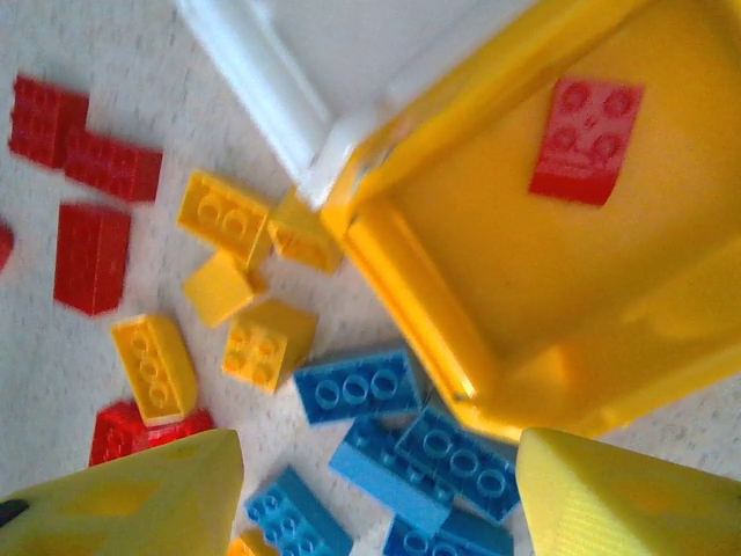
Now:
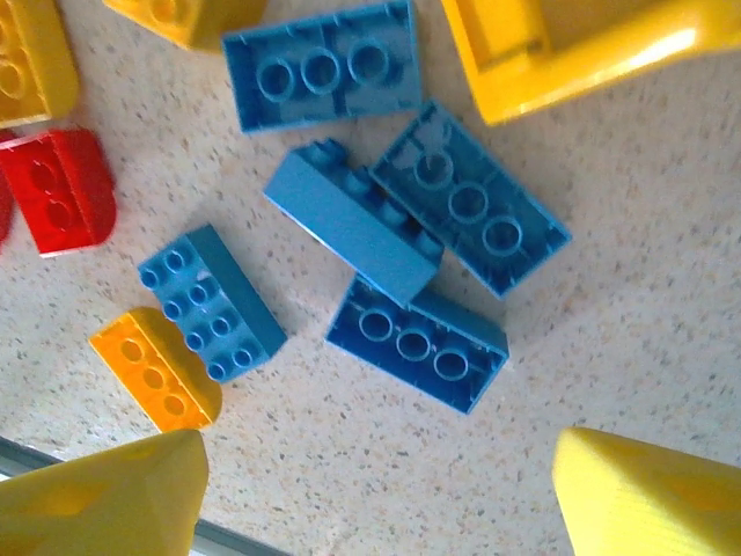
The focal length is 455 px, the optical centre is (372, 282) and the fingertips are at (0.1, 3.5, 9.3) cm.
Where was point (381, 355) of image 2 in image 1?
out of view
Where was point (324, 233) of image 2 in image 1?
[370, 488]
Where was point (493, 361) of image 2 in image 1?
out of view
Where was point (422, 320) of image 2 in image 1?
[448, 539]
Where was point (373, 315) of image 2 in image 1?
[413, 538]
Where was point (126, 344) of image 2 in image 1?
out of view
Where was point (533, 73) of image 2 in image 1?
[481, 418]
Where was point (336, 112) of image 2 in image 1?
[368, 410]
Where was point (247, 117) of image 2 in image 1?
[311, 415]
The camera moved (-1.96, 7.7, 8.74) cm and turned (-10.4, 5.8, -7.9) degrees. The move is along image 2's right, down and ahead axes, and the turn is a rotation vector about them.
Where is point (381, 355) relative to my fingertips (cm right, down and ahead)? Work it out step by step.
In image 1: out of view, so can't triangulate
Depth by eye ≈ 17.8 cm
Right of the camera = (x - centre x) * depth / focal length = (381 - 372) * 17.8 / 455 = 0.4 cm
Down from the camera = (y - centre y) * depth / focal length = (355 - 282) * 17.8 / 455 = 2.9 cm
From the fingertips = (right, down, depth) - fingertips = (0.4, 2.9, 17.8) - (0.1, 3.5, 9.3) = (0.3, -0.6, 8.5) cm
Between the fingers? no
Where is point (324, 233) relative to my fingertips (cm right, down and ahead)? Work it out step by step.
In image 1: (370, 488)
Lens distortion: small
Without the rotation = (370, 488) rotated by (10.4, -5.8, 7.9) degrees = (304, 391)
Shift in y = 391 - 233 = 158 px
Pixels from centre = 391 - 282 = 109 px
Depth = (focal length * move down - pixels from centre * move ahead) / shift = (455 * 7.7 - 109 * 8.74) / 158 = (3503.5 - 952.66) / 158 = 2550.84 / 158 = 16.1 cm
Right of the camera = (x - centre x) * depth / focal length = (324 - 372) * 16.1 / 455 = -1.7 cm
Down from the camera = (y - centre y) * depth / focal length = (233 - 282) * 16.1 / 455 = -1.7 cm
From the fingertips = (right, down, depth) - fingertips = (-1.7, -1.7, 16.1) - (0.1, 3.5, 9.3) = (-1.8, -5.2, 6.8) cm
Between the fingers? no
